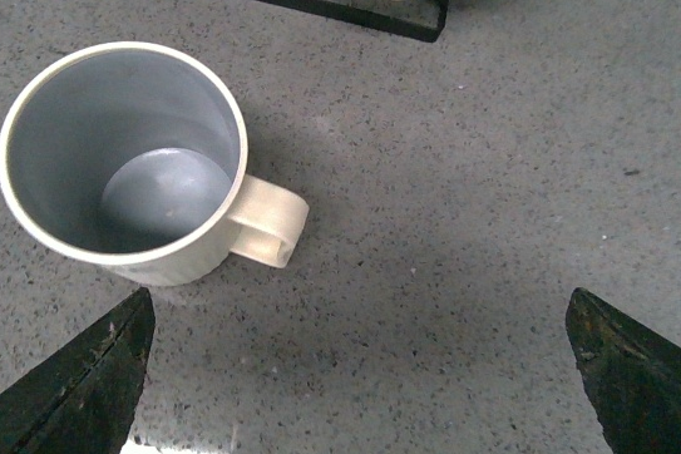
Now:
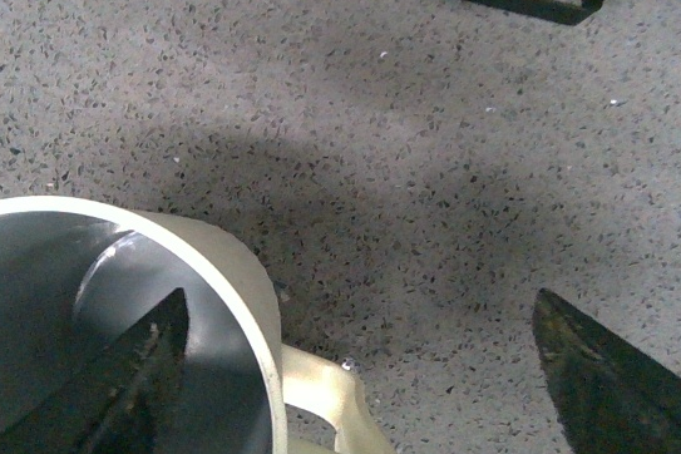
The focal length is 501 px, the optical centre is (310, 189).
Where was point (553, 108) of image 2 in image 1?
[422, 89]
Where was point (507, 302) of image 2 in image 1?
[397, 206]
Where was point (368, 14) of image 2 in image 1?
[303, 32]
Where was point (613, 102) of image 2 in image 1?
[460, 87]
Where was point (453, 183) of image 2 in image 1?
[359, 131]
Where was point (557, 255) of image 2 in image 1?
[429, 177]
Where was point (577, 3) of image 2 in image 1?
[433, 28]
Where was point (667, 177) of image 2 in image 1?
[498, 132]
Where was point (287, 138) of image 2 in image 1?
[250, 101]
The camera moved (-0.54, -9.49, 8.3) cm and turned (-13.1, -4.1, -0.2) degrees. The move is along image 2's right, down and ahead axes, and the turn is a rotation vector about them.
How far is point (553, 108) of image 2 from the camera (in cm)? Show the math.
Same point in image 1: (422, 89)
Lens distortion: small
With the camera's turn undone = (422, 89) rotated by (13.1, 4.1, 0.2) degrees = (471, -41)
Disparity in y = -41 - 108 = -149 px
Pixels from centre = -41 - 189 = -230 px
Depth = (focal length * move down - pixels from centre * move ahead) / disparity = (501 * (-9.49) - (-230) * 8.3) / (-149) = (-4754.49 - (-1909)) / (-149) = -2845.49 / (-149) = 19.1 cm
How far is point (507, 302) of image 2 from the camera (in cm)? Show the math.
Same point in image 1: (397, 206)
Lens distortion: small
With the camera's turn undone = (397, 206) rotated by (13.1, 4.1, 0.2) degrees = (437, 90)
Disparity in y = 90 - 302 = -212 px
Pixels from centre = 90 - 189 = -99 px
Depth = (focal length * move down - pixels from centre * move ahead) / disparity = (501 * (-9.49) - (-99) * 8.3) / (-212) = (-4754.49 - (-821.7)) / (-212) = -3932.79 / (-212) = 18.6 cm
